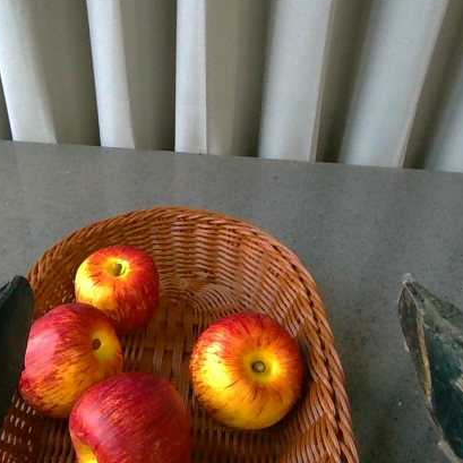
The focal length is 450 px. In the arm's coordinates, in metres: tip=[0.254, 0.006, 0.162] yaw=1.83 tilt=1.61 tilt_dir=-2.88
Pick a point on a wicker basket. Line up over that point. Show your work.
Wicker basket: at (320, 342)
Going straight down, the gripper lands: below the image
Gap right in the image ≈ 0.095 m
Gap up in the image ≈ 0.140 m
Image right, in the arm's axes = (cos(yaw), sin(yaw)) = (cos(1.83), sin(1.83)) = (-0.256, 0.967)
Image up, in the arm's axes = (-sin(yaw), cos(yaw)) = (-0.967, -0.256)
Move = gap right × image right + gap up × image up = 0.095 × (-0.256, 0.967) + 0.140 × (-0.967, -0.256) = (-0.160, 0.056) m
Goal = tip + move = (0.254, 0.006) + (-0.160, 0.056) = (0.094, 0.062) m
Distance to move = √((-0.160)² + 0.056²) = 0.170 m
Lined up before moving (within 0.02 m)? 0.170 ≥ 0.02, so no
